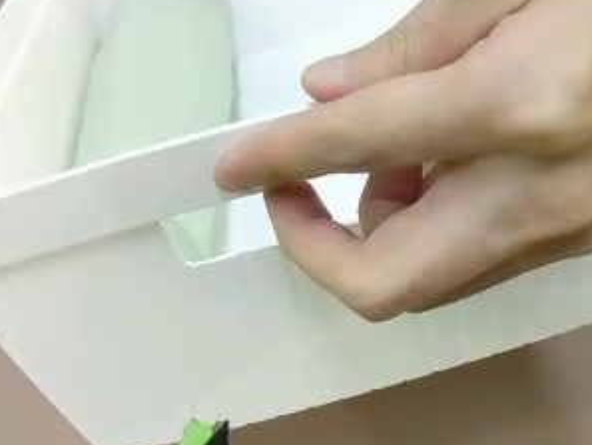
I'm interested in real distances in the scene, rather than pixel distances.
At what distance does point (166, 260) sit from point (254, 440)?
0.26 meters

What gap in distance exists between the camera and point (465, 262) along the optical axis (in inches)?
6.44

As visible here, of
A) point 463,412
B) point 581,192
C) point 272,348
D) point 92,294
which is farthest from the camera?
point 463,412

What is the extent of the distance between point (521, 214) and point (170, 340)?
0.500ft

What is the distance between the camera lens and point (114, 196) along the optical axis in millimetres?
211

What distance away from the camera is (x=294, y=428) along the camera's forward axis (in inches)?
18.15

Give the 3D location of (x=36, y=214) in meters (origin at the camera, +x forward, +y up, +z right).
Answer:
(0.211, 0.002, -0.079)

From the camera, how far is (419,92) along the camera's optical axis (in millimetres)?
153

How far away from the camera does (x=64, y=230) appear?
8.52 inches

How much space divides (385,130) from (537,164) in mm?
34

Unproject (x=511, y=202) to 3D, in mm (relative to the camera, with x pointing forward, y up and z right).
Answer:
(153, 4, 47)

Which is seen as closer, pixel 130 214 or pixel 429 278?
pixel 429 278

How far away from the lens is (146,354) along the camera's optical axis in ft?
0.87

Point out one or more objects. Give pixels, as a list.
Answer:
- mint cup (156, 80)

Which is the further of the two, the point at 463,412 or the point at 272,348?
the point at 463,412

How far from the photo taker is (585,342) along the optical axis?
0.46 m

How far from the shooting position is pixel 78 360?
0.26 m
